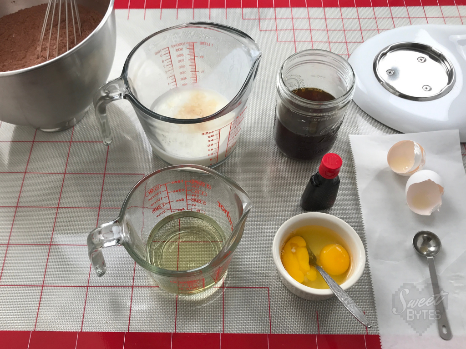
What is the distance between the camera and the white ceramic bowl near (349, 246)?
A. 28.8 cm B. 56.3 cm
Answer: B.
Looking at this picture, how long is the small bottle with red cap near (323, 185)?
A. 3.7 cm B. 6.5 cm
Answer: B.
will need to grip the white ceramic bowl near (349, 246), how wide is it
A. 42.2 cm B. 9.3 cm C. 19.8 cm
Answer: B.
Not the length, the width: how wide is the glass jar?
A. 16.2 cm B. 11.3 cm C. 5.5 cm D. 7.9 cm
Answer: D.
Teleop here, how wide is the small bottle with red cap near (323, 185) so I can set the jaws?
A. 2.1 cm B. 4.8 cm C. 3.2 cm
Answer: C.
Determine the length of the glass jar.
A. 12.5 cm B. 5.0 cm C. 7.9 cm D. 3.2 cm
Answer: A.
